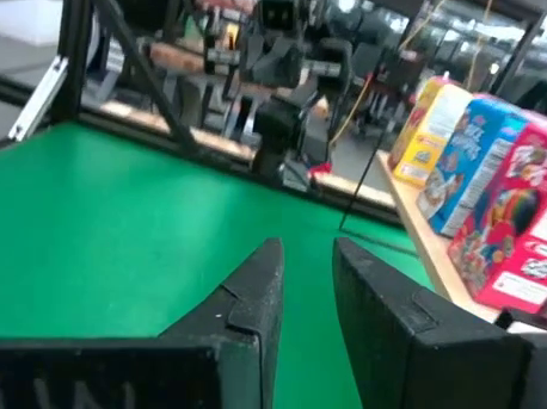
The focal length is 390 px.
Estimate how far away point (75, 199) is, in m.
0.478
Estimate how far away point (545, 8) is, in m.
4.123
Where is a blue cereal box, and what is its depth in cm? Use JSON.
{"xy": [492, 123], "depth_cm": 33.6}
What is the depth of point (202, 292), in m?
0.407
